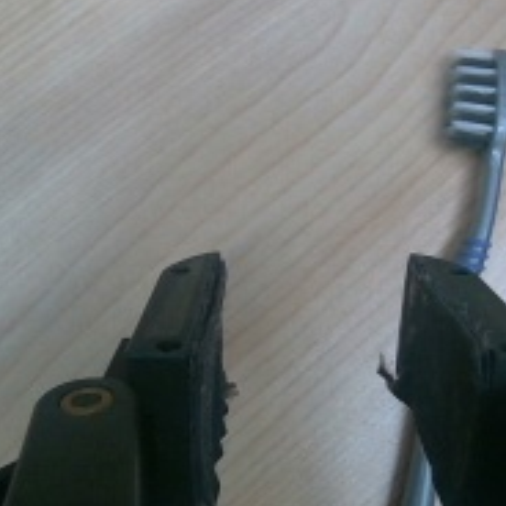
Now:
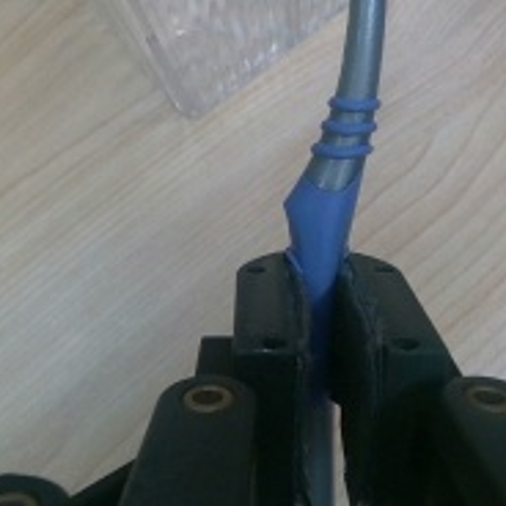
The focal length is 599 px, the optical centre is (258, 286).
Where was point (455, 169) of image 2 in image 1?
[370, 51]
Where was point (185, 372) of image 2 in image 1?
[55, 280]
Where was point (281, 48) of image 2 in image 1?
out of view
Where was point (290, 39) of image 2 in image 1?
out of view
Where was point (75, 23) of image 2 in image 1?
out of view
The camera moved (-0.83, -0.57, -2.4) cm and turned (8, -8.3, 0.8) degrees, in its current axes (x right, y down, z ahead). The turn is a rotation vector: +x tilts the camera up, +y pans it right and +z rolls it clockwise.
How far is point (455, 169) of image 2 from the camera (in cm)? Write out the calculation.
Match in image 1: (370, 51)
Lens distortion: small
With the camera's turn undone = (370, 51) rotated by (-8, 8.3, -0.8) degrees = (453, 134)
Shift in y = 134 - 169 = -35 px
Pixels from centre = 134 - 286 = -152 px
Depth = (focal length · move down - pixels from centre · move ahead) / shift = (599 · (-0.57) - (-152) · (-2.4)) / (-35) = (-341.43 - 364.8) / (-35) = -706.23 / (-35) = 20.2 cm
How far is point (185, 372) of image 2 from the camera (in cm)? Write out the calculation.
Match in image 1: (55, 280)
Lens distortion: small
With the camera's turn undone = (55, 280) rotated by (-8, 8.3, -0.8) degrees = (147, 365)
Shift in x = 147 - 185 = -38 px
Pixels from centre = 147 - 258 = -111 px
Depth = (focal length · move right - pixels from centre · move ahead) / shift = (599 · (-0.83) - (-111) · (-2.4)) / (-38) = (-497.17 - 266.4) / (-38) = -763.57 / (-38) = 20.1 cm
